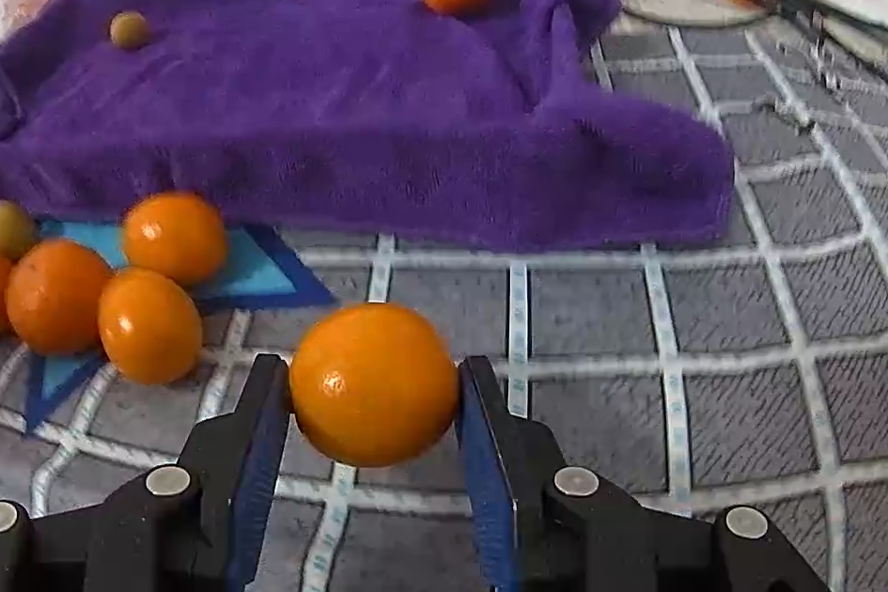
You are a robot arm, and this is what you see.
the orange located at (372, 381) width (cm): 3.1
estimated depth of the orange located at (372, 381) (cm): 10.1
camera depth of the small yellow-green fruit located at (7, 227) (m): 0.204
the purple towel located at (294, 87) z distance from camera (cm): 25.9
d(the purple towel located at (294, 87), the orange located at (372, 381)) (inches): 7.3
